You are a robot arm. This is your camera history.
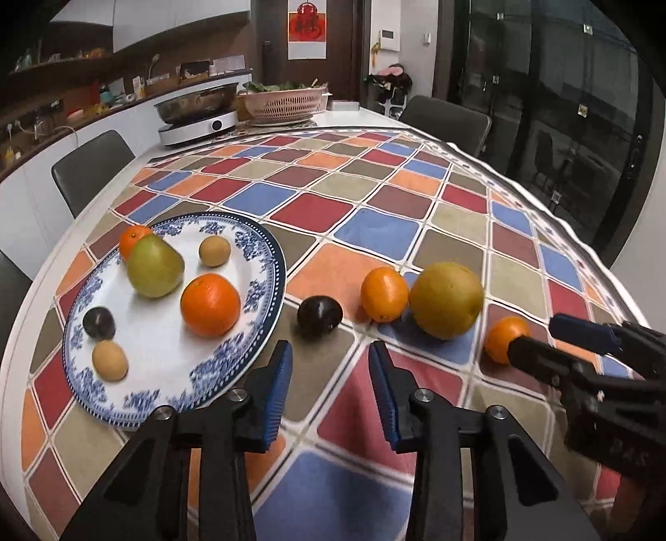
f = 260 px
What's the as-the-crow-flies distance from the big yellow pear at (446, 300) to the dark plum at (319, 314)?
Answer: 0.073 m
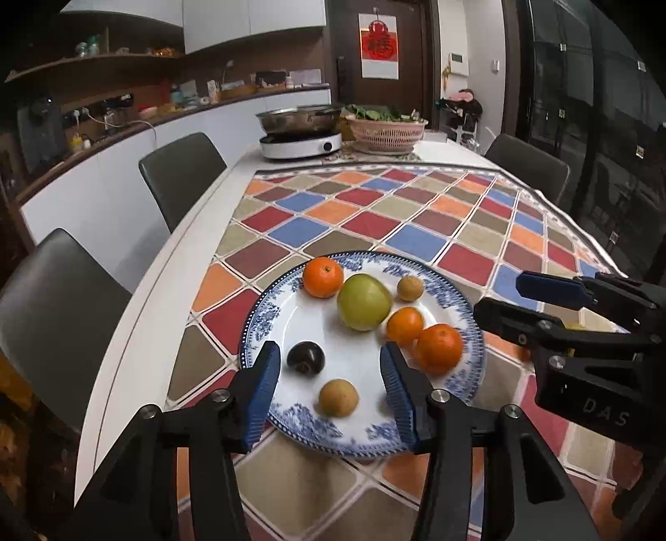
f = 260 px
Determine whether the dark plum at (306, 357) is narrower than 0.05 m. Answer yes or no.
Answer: yes
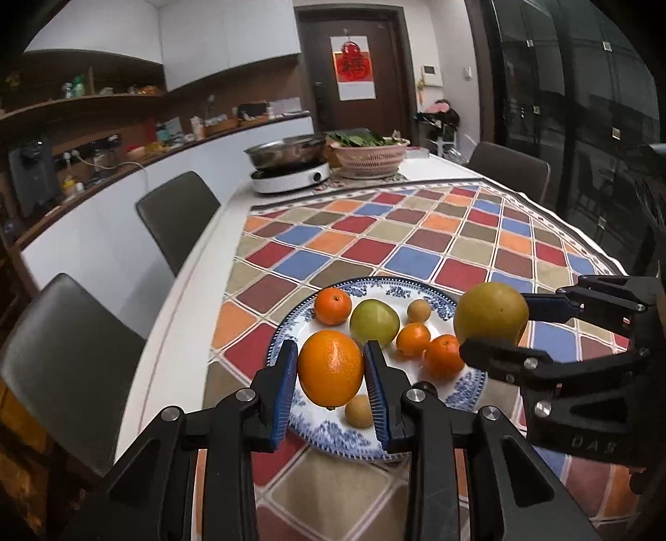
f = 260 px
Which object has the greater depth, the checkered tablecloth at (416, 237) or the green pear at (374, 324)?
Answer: the checkered tablecloth
